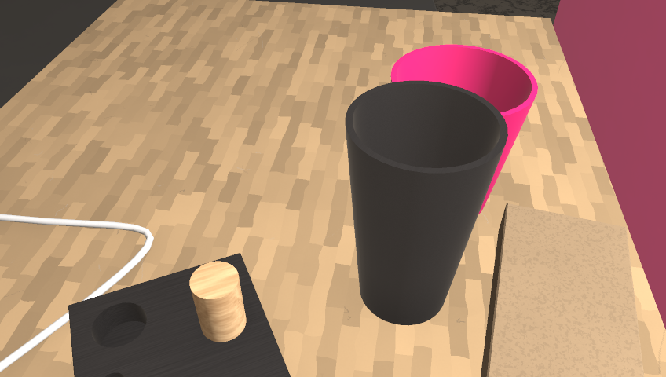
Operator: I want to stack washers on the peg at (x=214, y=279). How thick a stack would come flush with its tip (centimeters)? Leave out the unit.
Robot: 3
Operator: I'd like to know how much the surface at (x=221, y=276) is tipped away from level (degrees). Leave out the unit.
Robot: 0
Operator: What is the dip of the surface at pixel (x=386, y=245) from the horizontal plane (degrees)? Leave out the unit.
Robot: 85
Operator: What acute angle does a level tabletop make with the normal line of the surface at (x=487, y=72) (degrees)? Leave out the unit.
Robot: 8
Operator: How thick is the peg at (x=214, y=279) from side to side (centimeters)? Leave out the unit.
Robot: 2
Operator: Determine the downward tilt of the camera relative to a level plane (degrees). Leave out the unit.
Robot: 41
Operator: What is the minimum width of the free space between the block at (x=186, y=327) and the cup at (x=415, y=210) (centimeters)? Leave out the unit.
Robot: 5
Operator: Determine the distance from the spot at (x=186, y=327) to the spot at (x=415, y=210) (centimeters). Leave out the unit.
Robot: 12
